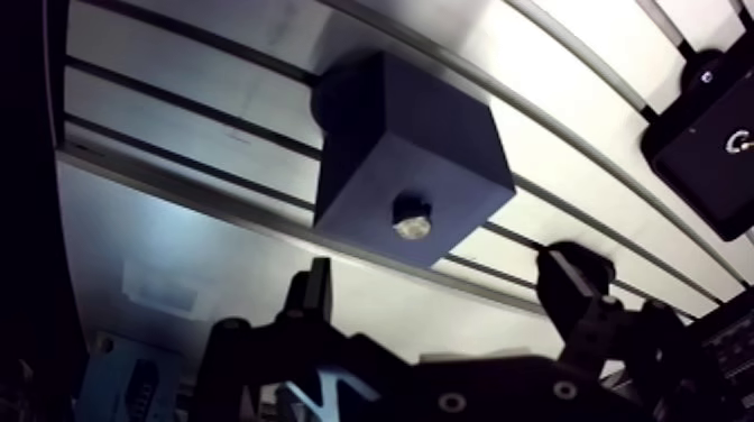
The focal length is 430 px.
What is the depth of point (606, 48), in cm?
20.4
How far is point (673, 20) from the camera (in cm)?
18.2
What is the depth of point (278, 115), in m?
0.252
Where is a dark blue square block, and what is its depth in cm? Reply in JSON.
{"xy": [404, 168], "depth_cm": 18.8}
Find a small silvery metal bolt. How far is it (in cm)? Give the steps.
Pixel: (412, 222)
Edge pixels: (393, 228), (430, 228)
Size in pixels = 430 - 393 = 37 px
Physical size ≈ 1.8 cm
Distance = focal length * physical size / size in pixels = 430 * 1.8 / 37 = 20.9 cm
